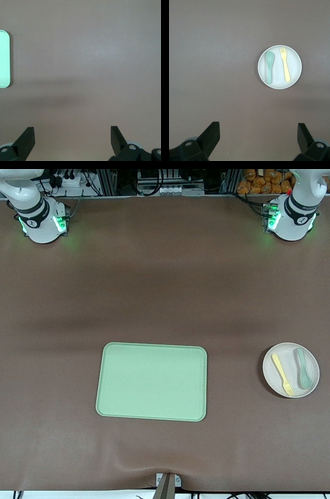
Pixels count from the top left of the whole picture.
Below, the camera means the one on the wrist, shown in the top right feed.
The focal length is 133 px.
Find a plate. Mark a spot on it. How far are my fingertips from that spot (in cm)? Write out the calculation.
Where the fingertips would meet: at (258, 130), depth ≈ 16.4 cm
Plate: at (293, 62), depth ≈ 62.2 cm
Forward = object depth - fingertip depth = 62.2 - 16.4 = 45.8 cm
Right of the fingertips ≈ 13.4 cm
Down from the fingertips ≈ -14.7 cm
Straight-line distance = √(forward² + right² + down²) = √(45.8² + 13.4² + (-14.7)²) = 49.9 cm
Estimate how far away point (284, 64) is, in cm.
61.9
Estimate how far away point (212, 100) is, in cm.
63.9
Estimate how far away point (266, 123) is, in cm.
65.4
